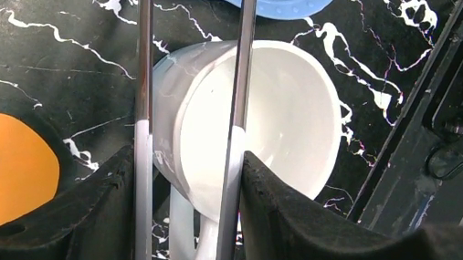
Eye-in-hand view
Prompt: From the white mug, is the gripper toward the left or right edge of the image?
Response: left

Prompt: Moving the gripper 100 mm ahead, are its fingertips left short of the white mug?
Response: nope

